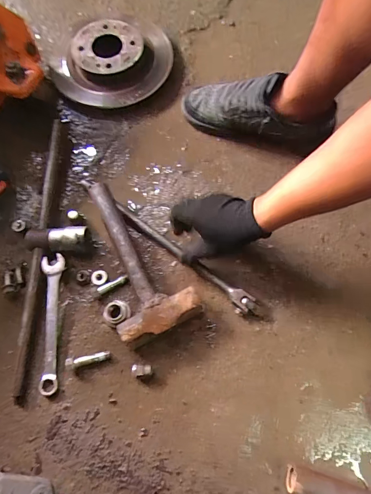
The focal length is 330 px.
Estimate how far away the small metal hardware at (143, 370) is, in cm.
47.6
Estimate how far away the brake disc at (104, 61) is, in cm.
65.2
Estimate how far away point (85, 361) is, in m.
0.48
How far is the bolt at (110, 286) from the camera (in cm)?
52.4
